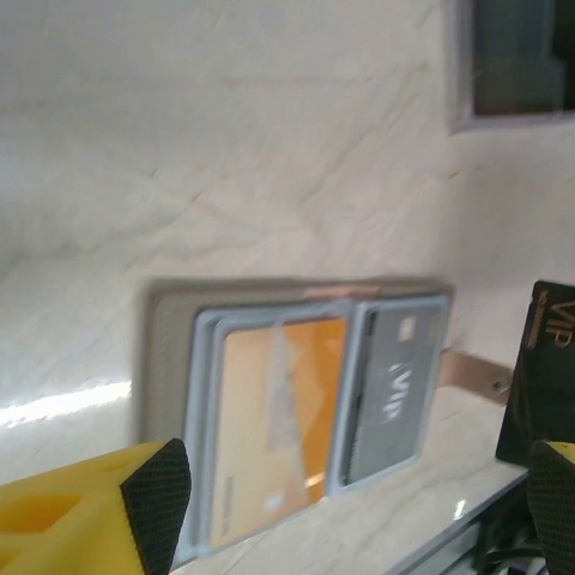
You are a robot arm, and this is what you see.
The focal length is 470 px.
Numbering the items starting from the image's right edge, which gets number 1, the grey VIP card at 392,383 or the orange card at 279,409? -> the grey VIP card
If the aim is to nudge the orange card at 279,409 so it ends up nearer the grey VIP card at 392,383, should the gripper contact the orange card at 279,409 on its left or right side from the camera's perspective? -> left
